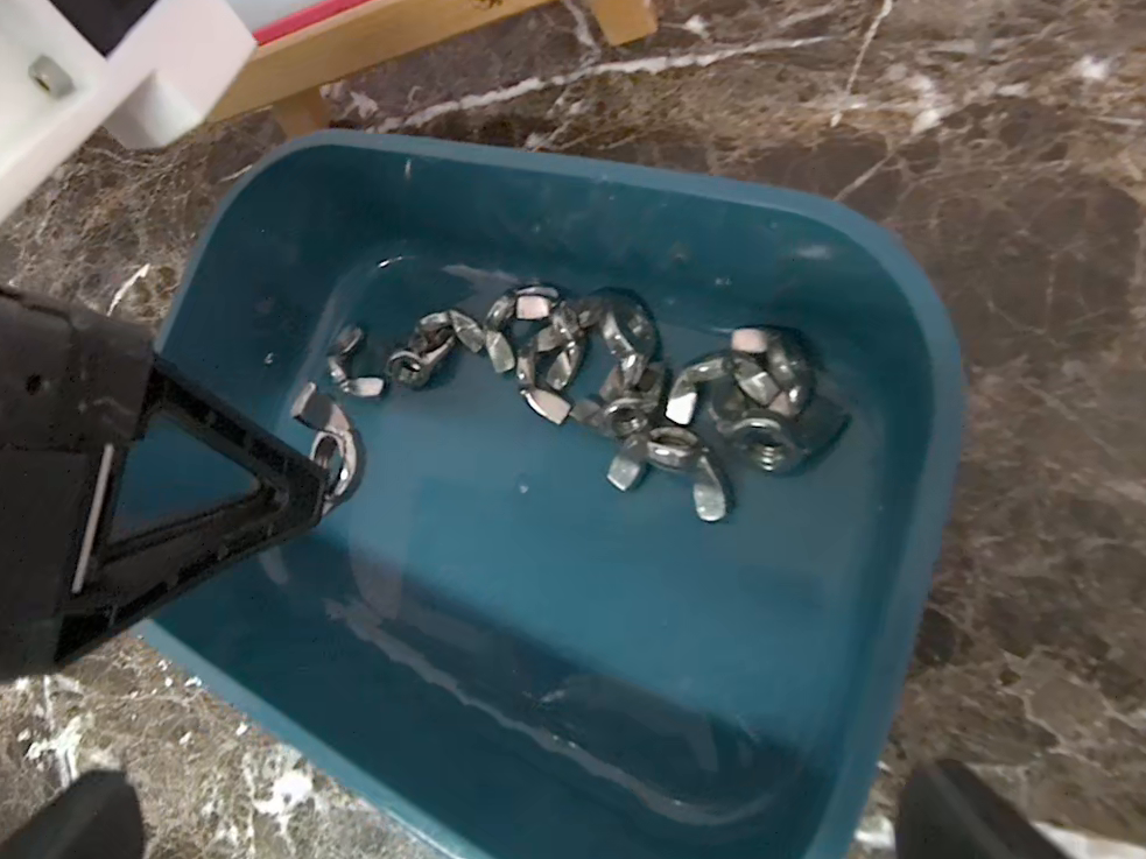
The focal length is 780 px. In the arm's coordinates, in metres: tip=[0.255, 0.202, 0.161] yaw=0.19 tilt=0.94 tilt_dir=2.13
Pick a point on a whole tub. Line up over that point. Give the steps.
Whole tub: pixel (933, 444)
Where the gripper would land: (743, 759)
Offset right in the picture: about 0.057 m
Offset up in the picture: about 0.058 m
Picture right, in the arm's axes = (cos(yaw), sin(yaw)) = (cos(0.19), sin(0.19)) = (0.982, 0.189)
Picture up, in the arm's axes = (-sin(yaw), cos(yaw)) = (-0.189, 0.982)
Move = offset right * picture right + offset up * picture up = 0.057 * (0.982, 0.189) + 0.058 * (-0.189, 0.982) = (0.045, 0.068) m
Target = tip + move = (0.255, 0.202) + (0.045, 0.068) = (0.300, 0.270) m
Distance to move = sqrt(0.045^2 + 0.068^2) = 0.082 m
Lined up already (within 0.02 m)? 0.082 >= 0.02, so no
